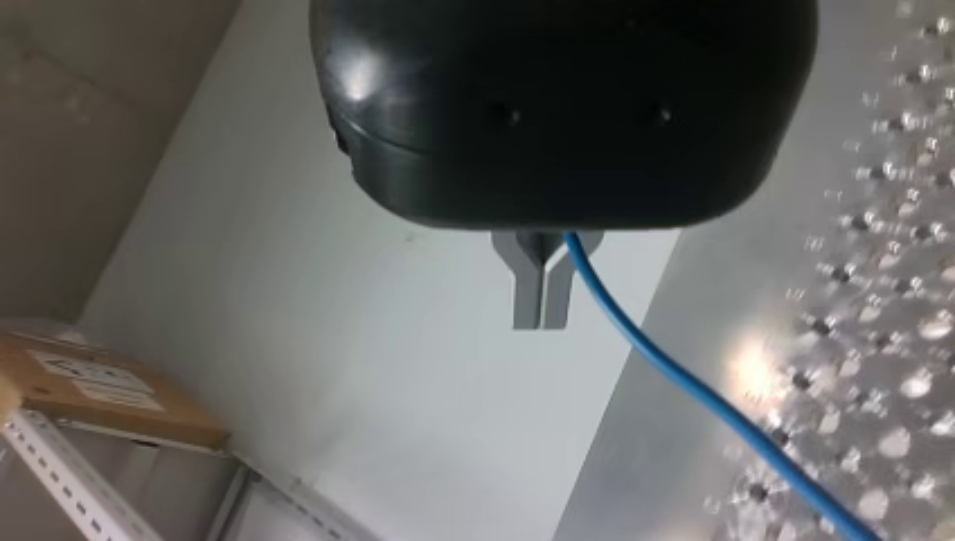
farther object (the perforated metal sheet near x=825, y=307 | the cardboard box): the cardboard box
